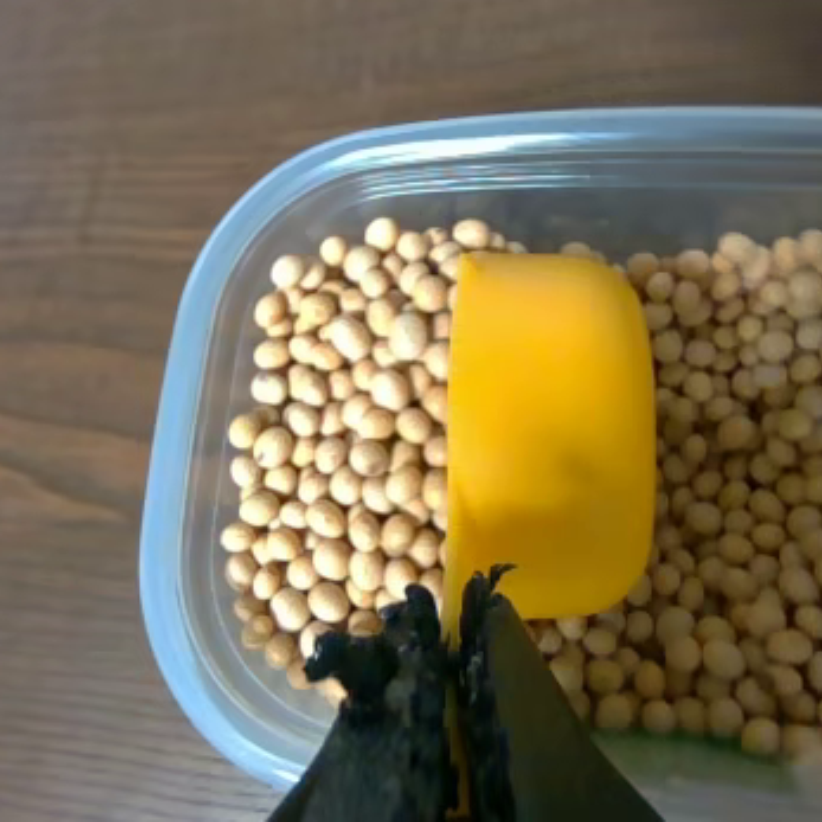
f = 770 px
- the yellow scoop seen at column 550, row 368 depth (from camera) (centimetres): 11.3
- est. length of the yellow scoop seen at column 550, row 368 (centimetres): 5.5
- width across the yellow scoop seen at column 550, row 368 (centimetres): 3.1
